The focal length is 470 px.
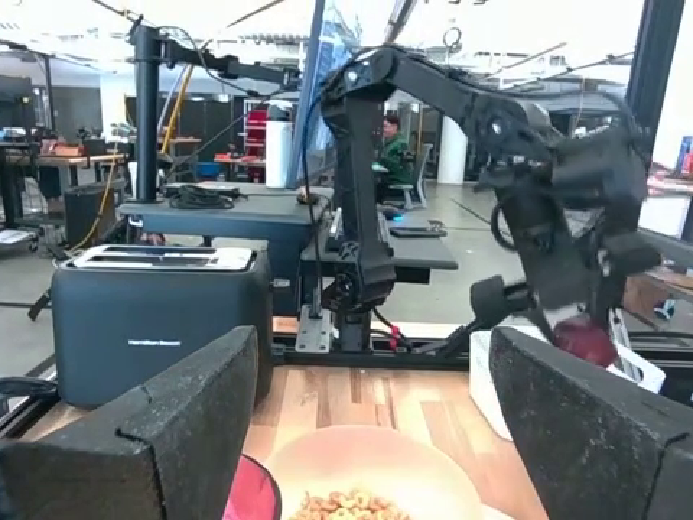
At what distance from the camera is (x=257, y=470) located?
23.9cm

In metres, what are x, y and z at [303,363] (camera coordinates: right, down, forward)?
(-0.062, 0.151, 0.679)

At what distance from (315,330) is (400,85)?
1.274 ft

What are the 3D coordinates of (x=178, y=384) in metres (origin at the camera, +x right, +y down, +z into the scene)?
(-0.027, 0.020, 0.074)

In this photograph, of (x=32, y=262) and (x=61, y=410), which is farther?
(x=32, y=262)

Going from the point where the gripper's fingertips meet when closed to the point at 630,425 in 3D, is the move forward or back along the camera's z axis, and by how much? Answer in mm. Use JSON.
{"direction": "back", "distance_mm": 45}

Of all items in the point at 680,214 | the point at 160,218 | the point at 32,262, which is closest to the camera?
the point at 160,218

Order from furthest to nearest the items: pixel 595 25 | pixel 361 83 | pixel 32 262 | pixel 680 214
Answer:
pixel 595 25 → pixel 32 262 → pixel 680 214 → pixel 361 83

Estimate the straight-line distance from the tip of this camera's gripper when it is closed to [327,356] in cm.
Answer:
58.5

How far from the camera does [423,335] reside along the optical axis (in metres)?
0.78

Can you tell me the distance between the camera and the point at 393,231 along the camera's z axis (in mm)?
1306

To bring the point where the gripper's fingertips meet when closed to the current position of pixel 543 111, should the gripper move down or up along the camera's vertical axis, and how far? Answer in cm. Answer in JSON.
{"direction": "up", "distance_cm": 17.1}

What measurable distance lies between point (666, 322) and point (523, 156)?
3.37 m

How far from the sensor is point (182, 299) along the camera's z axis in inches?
19.59

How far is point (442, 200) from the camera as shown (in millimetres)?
4686

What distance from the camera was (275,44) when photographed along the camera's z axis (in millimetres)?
4327

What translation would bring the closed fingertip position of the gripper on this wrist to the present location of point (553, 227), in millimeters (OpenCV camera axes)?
(200, -52, 362)

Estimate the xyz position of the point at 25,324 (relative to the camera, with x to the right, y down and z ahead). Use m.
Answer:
(-1.865, 0.374, 2.638)

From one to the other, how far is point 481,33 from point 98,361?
4.52 m

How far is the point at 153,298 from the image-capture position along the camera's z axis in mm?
495

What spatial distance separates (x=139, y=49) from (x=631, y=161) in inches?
39.84

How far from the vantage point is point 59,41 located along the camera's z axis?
4.39 metres

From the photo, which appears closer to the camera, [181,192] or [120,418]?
[120,418]

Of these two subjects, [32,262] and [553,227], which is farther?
[32,262]

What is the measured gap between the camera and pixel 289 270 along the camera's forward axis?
106.4 cm

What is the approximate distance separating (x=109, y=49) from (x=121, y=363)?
5.05m

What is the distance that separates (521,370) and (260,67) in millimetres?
1215
